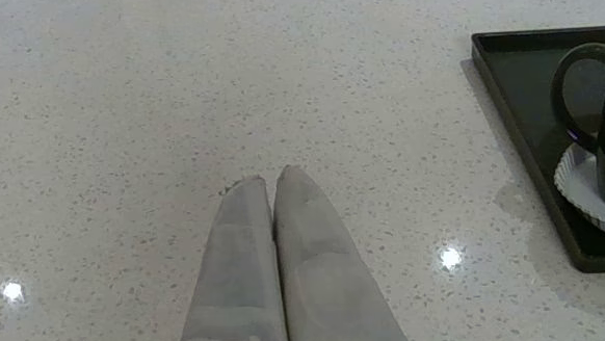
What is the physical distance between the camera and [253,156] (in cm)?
48.4

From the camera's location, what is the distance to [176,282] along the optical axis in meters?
0.39

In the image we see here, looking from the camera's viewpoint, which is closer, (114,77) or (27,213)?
(27,213)

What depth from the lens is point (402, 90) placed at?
550 mm

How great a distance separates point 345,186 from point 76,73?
10.65 inches

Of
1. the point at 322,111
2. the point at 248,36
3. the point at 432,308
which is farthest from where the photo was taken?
the point at 248,36

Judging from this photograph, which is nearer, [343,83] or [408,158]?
[408,158]

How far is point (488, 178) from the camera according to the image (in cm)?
46.5

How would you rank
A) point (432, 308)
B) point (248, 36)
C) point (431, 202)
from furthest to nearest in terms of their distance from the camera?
point (248, 36)
point (431, 202)
point (432, 308)

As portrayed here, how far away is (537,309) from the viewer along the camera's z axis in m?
0.38

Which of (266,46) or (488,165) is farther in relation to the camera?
(266,46)

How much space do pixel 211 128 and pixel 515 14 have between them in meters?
0.30

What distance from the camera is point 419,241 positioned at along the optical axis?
419 millimetres

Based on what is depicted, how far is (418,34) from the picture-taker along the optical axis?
2.026 feet

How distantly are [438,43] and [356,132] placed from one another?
0.487ft

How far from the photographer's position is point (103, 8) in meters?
0.67

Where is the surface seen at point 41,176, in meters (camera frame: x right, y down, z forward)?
(-0.188, 0.003, 0.465)

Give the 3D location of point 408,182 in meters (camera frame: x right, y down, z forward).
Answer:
(0.068, 0.009, 0.462)

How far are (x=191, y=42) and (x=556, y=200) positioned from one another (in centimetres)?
34.3

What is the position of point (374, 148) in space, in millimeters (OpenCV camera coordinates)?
(49, -15, 493)

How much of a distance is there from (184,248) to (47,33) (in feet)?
1.10

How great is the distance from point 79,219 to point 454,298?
23.9 cm

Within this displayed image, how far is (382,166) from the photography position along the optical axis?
1.561 feet
